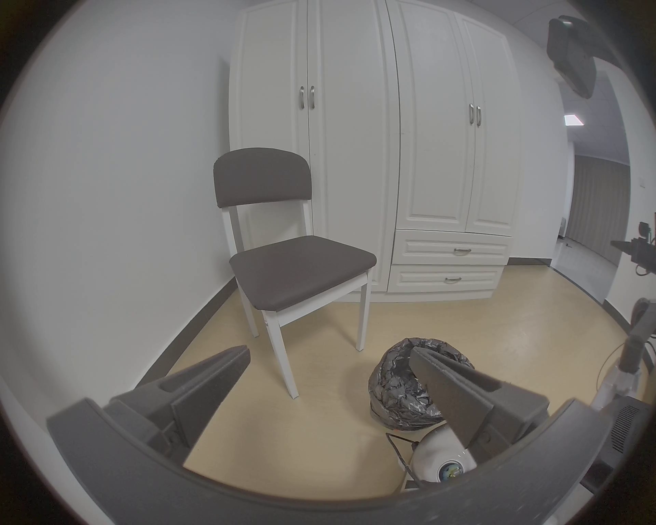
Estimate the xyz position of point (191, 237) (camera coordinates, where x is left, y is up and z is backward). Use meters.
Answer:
(0.692, 0.130, -0.762)

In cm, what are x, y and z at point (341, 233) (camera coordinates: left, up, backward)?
(-6.8, 14.5, -85.6)

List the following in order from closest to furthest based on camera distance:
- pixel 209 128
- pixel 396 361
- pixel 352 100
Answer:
pixel 396 361
pixel 352 100
pixel 209 128

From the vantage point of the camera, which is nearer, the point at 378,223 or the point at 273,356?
the point at 273,356

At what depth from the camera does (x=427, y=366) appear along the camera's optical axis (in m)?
0.071

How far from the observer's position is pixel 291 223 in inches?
33.42

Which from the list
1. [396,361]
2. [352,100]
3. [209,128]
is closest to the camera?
[396,361]

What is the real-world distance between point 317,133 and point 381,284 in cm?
81.8

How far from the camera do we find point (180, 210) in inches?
26.38

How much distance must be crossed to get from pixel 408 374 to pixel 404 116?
38.97 inches

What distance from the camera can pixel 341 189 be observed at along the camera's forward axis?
2.513ft

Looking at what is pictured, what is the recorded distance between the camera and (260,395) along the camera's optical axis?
0.524 m

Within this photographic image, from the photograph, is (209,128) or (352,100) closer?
(352,100)

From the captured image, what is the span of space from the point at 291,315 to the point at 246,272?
175mm

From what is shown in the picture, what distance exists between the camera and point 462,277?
895 mm

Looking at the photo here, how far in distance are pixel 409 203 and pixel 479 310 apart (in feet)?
2.639

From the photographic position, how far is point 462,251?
32.12 inches

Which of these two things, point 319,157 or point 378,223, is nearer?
point 319,157

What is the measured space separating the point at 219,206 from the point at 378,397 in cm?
74.2

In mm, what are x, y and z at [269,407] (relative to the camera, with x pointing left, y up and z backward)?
(200, -495, -484)

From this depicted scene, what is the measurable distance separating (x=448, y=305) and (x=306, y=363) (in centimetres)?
89.2

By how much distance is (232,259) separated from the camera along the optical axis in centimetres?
55.7

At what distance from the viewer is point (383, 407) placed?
1.121 feet
